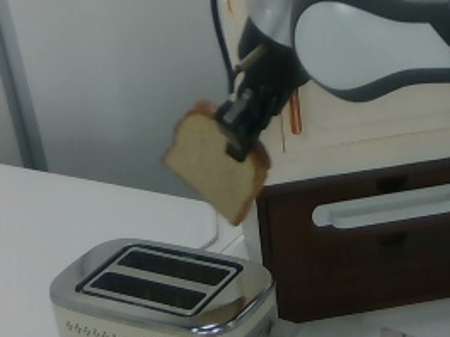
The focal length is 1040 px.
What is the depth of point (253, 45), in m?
0.92
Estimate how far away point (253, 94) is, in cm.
95.1
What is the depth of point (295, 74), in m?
0.93
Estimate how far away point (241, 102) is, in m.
0.95
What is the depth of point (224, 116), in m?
0.95
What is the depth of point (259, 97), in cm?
95.1
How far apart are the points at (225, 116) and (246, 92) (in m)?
0.03
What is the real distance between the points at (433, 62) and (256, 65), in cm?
24.7
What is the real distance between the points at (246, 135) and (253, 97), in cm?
5.1
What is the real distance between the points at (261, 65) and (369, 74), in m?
0.20
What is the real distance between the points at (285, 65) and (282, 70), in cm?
0.7
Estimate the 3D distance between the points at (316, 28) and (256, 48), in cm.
18.3
